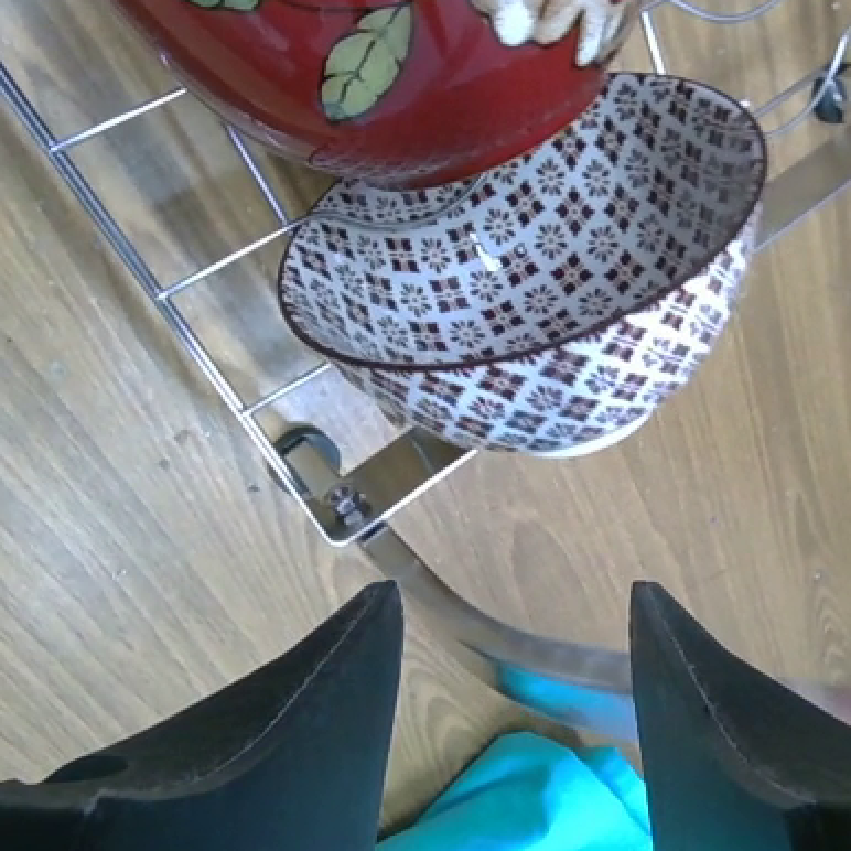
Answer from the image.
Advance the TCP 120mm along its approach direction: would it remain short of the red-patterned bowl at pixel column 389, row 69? no
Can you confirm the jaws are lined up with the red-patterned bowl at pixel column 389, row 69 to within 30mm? no
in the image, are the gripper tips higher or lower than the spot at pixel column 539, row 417 lower
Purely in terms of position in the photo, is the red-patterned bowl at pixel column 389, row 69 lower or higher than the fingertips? higher
